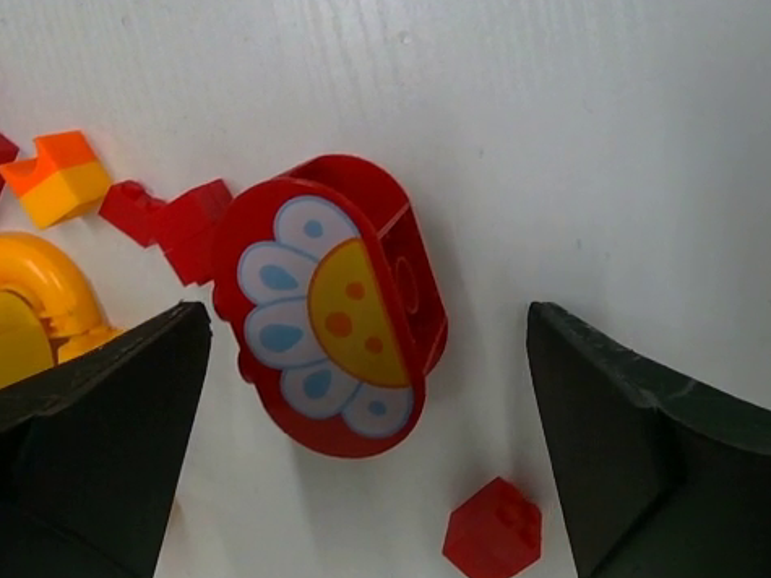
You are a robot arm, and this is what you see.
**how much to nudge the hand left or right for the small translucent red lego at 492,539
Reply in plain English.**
Estimate: 3.1 centimeters to the right.

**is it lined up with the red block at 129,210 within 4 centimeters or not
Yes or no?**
No

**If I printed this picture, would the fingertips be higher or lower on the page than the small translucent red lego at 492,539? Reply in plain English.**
In the picture, the fingertips appear higher than the small translucent red lego at 492,539.

